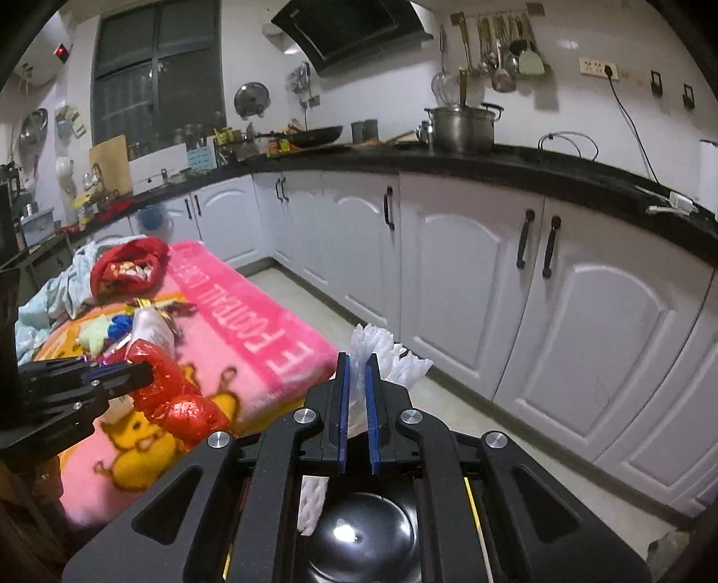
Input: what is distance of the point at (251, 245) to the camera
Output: 1.70 m
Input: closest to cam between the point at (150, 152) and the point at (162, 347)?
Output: the point at (162, 347)
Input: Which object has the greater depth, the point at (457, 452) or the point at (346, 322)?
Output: the point at (346, 322)
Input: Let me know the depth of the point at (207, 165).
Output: 1.73 m
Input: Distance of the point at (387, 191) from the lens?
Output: 0.73 m
